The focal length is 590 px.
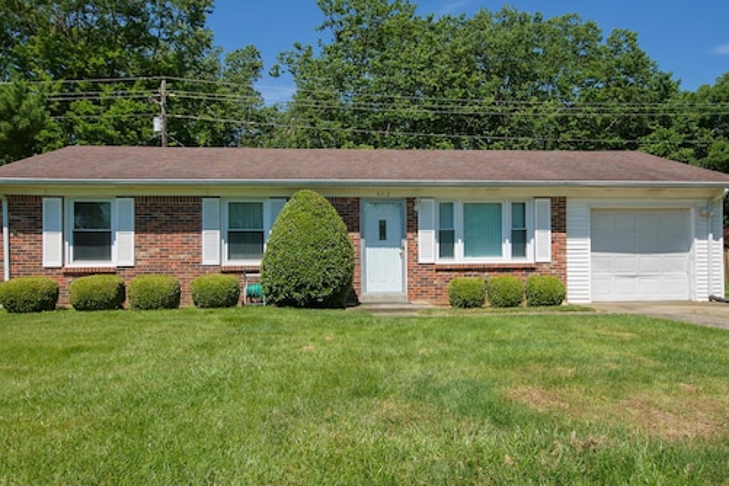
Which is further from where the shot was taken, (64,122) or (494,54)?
(494,54)

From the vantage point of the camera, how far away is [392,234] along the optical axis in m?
12.9

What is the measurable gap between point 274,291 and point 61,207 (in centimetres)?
480

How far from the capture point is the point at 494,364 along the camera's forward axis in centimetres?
602

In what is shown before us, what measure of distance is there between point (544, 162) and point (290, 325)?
895 centimetres

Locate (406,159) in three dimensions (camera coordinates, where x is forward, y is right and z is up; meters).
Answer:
(15.11, 1.09, 2.16)

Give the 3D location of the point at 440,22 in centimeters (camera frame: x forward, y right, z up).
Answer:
(3449, 447, 1300)

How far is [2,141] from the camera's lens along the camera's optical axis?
17935 mm

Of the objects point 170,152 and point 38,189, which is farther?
point 170,152

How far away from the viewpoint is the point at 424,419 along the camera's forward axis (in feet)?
14.0

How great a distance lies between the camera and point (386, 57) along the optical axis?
31209mm

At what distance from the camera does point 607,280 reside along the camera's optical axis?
1339cm

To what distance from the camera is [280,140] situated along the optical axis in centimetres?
3329

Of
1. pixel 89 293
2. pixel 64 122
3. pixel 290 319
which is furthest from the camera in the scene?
pixel 64 122

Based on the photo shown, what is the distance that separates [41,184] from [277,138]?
2247cm

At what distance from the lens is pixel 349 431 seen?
4003 millimetres

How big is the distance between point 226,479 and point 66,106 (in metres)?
28.0

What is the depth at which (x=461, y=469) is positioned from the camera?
11.1 ft

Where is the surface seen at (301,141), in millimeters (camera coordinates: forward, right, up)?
(30638, -3266, 5289)

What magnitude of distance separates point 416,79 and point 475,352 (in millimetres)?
25275

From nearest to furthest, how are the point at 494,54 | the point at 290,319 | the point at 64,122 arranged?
the point at 290,319
the point at 64,122
the point at 494,54

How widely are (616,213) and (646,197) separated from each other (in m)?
0.72

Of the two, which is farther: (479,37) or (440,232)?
(479,37)
